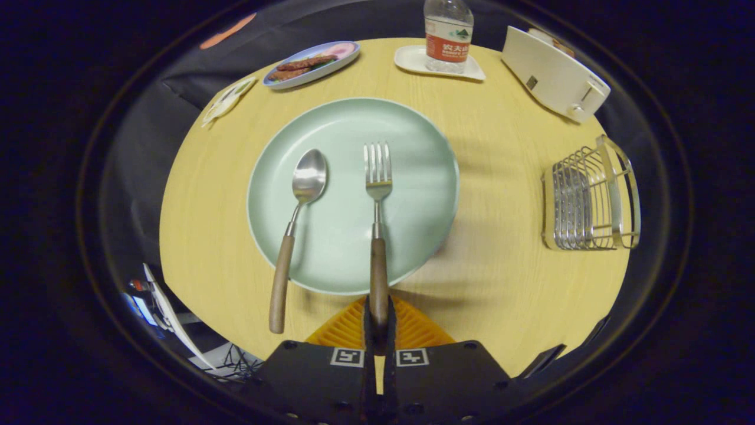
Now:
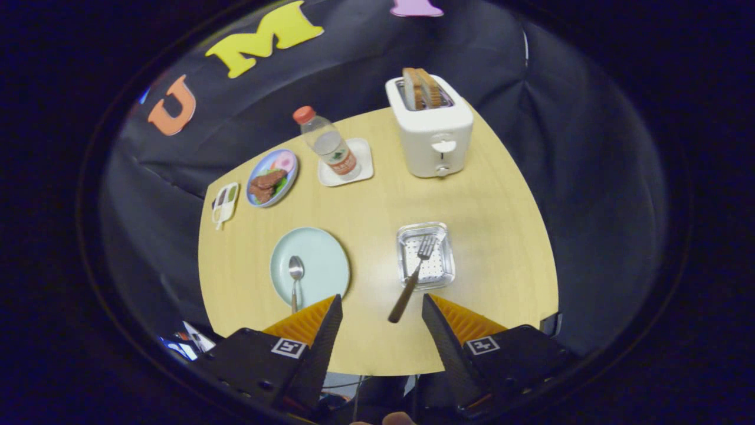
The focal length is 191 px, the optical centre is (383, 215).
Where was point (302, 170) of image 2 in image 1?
[366, 55]
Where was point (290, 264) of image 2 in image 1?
[301, 165]
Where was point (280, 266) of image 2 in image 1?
[277, 166]
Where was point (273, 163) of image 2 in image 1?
[320, 53]
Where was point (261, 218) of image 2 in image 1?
[272, 104]
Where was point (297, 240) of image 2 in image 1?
[331, 123]
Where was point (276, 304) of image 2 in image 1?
[244, 251]
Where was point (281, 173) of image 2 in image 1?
[329, 57]
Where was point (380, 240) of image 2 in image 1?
[506, 157]
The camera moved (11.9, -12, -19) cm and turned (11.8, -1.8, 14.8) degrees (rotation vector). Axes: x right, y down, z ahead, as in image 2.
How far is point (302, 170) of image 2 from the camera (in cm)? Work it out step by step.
Same point in image 1: (366, 55)
Lens distortion: too large to triangulate
Depth ≈ 48.2 cm
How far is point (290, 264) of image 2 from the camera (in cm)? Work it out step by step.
Same point in image 1: (301, 165)
Lens distortion: too large to triangulate
Depth ≈ 36.8 cm
